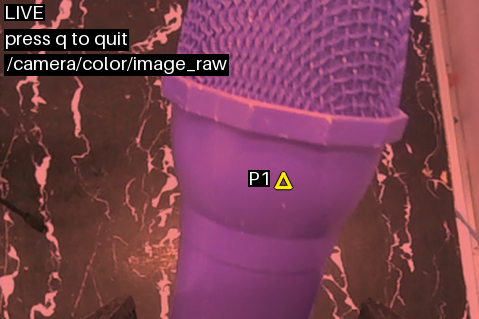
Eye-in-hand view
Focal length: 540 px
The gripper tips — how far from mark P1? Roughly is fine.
6 cm
